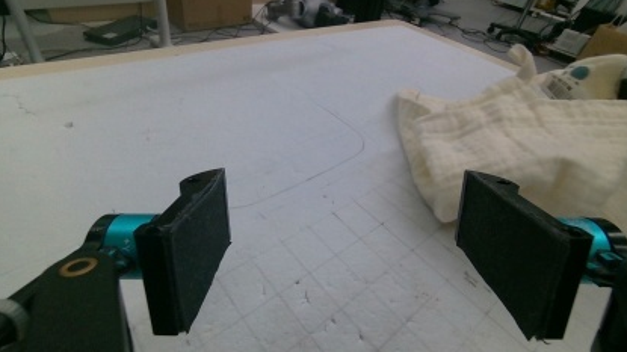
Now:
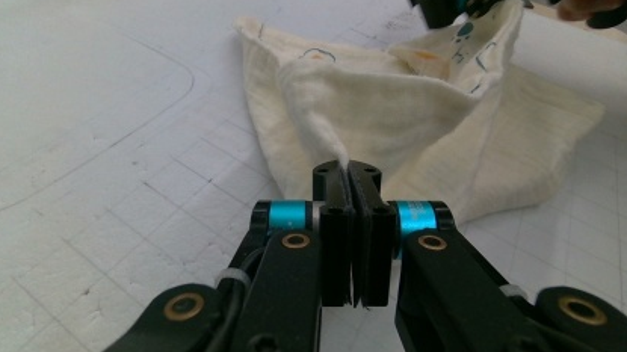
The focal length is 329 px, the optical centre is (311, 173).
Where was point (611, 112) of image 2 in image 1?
out of view
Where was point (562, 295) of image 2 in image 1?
on the gripper
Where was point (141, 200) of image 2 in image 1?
[331, 225]
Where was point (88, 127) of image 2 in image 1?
[291, 162]
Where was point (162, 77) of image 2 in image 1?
[340, 136]
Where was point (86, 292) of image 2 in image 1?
[297, 282]
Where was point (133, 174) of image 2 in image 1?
[324, 204]
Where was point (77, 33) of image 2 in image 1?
[279, 93]
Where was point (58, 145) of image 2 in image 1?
[271, 171]
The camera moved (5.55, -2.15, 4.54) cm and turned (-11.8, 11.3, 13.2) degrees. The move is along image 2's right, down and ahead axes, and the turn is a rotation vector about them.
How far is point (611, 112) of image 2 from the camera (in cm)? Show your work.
Same point in image 1: out of view, so can't triangulate
Depth ≈ 25.1 cm
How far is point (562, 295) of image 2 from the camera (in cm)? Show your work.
Same point in image 1: it moves with the camera, so can't triangulate
Depth ≈ 5.7 cm
